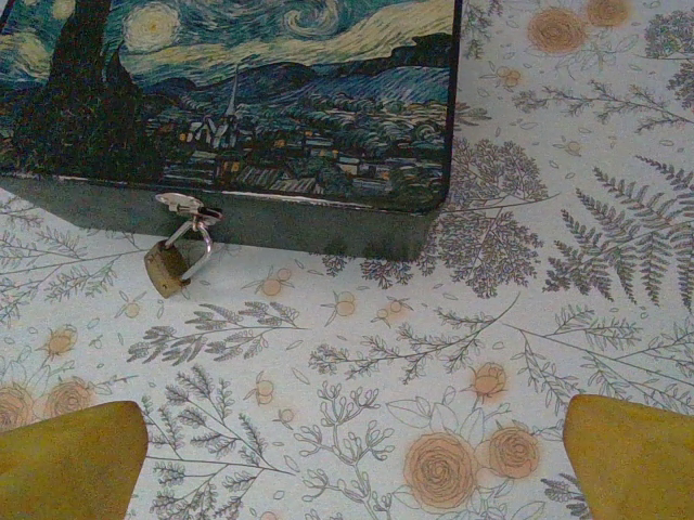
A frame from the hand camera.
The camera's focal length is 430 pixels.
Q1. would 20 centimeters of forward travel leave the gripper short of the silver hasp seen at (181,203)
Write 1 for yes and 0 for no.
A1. 0

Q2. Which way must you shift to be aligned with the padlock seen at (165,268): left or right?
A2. Left

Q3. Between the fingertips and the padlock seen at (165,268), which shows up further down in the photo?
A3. The fingertips

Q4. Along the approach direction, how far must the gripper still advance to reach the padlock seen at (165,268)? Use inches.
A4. 5.9 inches

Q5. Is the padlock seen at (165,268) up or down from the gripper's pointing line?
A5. Down

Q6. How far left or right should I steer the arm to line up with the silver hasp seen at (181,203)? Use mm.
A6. Left by 80 millimeters

